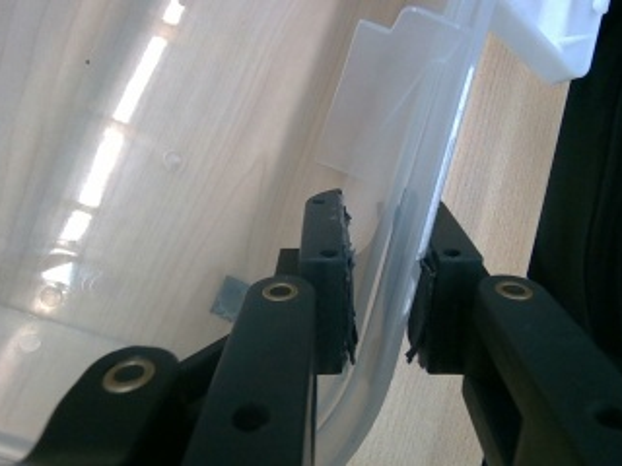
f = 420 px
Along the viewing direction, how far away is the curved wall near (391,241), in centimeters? 8.8 cm
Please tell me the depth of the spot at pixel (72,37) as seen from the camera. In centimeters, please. 17.6 cm
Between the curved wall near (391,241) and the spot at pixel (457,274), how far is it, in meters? 0.015 m
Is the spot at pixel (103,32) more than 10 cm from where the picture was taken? Yep
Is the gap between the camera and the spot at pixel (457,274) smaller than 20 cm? Yep
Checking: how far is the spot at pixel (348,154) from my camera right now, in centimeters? 18.0 cm
